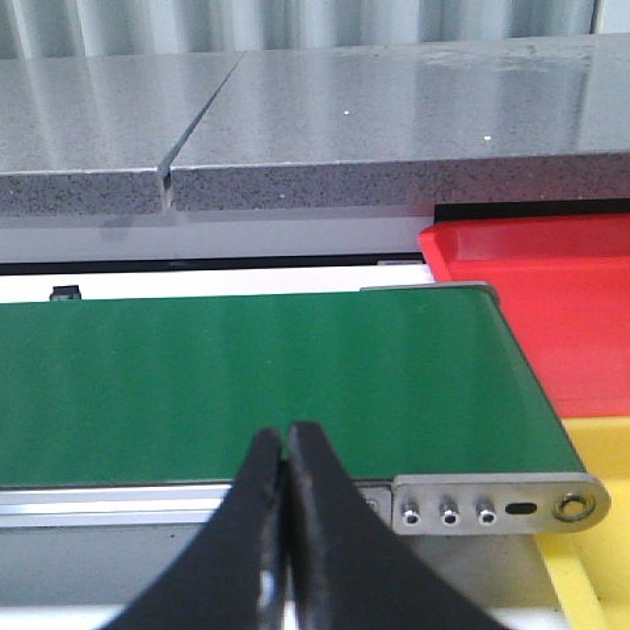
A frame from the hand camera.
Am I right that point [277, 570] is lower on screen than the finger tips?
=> yes
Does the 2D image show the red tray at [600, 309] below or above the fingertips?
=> above
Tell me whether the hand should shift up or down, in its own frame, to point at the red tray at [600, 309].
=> down
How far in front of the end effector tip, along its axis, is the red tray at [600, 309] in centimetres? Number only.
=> 35.1
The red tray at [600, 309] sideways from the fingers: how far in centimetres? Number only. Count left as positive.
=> -23.0
